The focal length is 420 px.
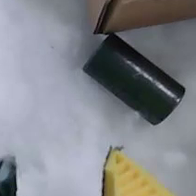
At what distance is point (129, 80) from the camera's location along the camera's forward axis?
6.27 inches

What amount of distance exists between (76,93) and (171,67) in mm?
41

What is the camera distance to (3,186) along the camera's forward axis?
11.3 cm

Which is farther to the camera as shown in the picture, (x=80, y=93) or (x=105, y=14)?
(x=80, y=93)

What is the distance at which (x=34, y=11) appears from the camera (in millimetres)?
173

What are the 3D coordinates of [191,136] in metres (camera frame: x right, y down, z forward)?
(0.037, 0.015, 0.175)

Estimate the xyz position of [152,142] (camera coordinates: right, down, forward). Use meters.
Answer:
(0.021, 0.018, 0.172)

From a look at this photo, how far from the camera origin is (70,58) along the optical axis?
173 millimetres

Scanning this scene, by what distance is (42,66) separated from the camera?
0.561 feet

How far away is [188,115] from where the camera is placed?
0.575 ft

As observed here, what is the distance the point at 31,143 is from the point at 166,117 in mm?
53

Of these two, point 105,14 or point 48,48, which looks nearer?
point 105,14

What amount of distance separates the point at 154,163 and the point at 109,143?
1.9cm

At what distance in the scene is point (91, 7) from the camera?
162 millimetres

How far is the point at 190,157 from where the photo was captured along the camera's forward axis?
174 millimetres

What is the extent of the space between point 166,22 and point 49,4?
4.9 cm
